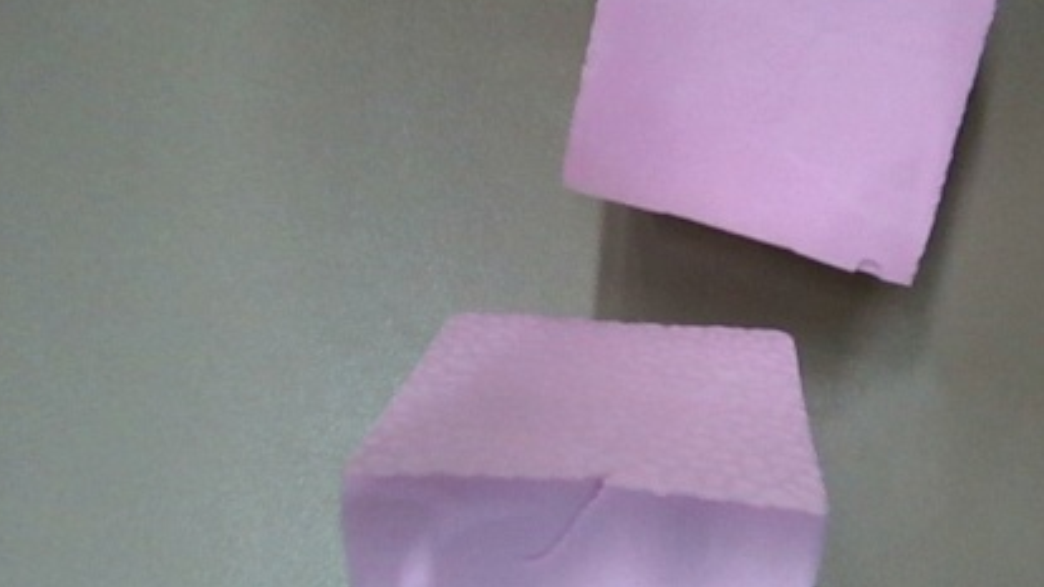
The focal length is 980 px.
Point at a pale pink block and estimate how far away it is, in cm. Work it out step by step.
Location: (788, 34)
Edges: (597, 19), (965, 108)
Span in pixels = √((965 − 597)² + (108 − 19)²) = 379 px
Physical span ≈ 6.3 cm
Depth = focal length × physical span / span in pixels = 980 × 6.3 / 379 = 16.3 cm
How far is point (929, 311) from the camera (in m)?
0.232
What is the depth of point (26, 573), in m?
0.261
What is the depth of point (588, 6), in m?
0.219
